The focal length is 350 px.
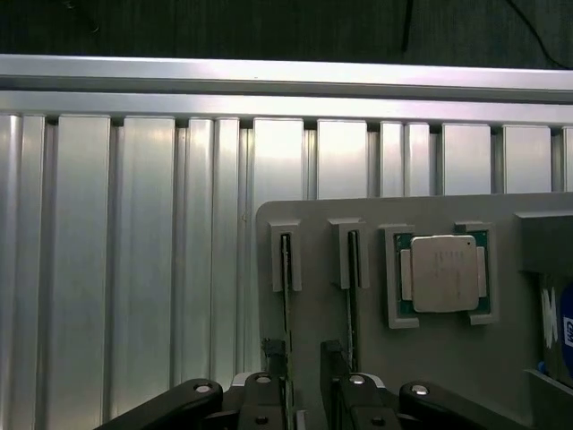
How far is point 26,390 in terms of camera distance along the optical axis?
209mm

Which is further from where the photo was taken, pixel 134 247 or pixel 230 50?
pixel 230 50

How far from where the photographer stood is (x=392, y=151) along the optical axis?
221 millimetres

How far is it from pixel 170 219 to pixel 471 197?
7.27 inches

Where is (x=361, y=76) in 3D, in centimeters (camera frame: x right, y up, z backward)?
(4.8, 9.0, -22.2)

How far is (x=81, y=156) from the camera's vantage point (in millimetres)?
214

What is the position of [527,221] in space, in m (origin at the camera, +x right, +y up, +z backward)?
(0.144, -0.002, -0.208)

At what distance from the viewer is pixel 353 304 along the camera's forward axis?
187 mm

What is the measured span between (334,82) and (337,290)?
0.128 m

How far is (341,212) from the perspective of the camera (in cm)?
21.1

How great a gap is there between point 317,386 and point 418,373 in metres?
0.061

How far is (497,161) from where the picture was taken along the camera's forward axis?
228mm

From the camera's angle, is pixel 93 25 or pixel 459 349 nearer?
pixel 459 349

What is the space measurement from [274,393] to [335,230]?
4.47 inches

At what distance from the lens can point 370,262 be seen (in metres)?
0.207

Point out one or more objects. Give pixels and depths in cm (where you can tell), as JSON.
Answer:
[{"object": "grey holder", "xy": [431, 357], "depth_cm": 20.8}, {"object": "ram", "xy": [287, 295]}]

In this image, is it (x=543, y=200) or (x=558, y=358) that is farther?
(x=543, y=200)

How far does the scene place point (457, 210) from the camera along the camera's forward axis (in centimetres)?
21.3
